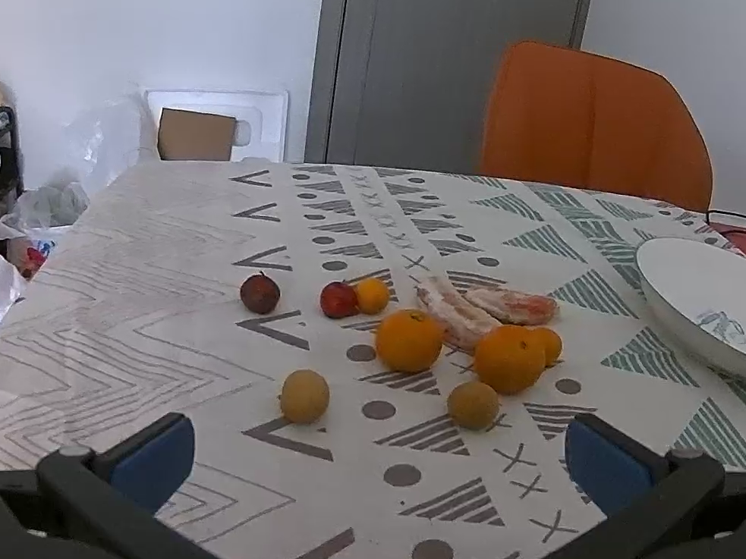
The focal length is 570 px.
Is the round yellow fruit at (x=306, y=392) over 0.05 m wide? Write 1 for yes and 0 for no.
0
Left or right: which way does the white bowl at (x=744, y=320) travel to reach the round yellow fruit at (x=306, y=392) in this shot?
Left
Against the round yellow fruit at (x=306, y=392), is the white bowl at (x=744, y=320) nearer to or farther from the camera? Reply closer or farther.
Farther
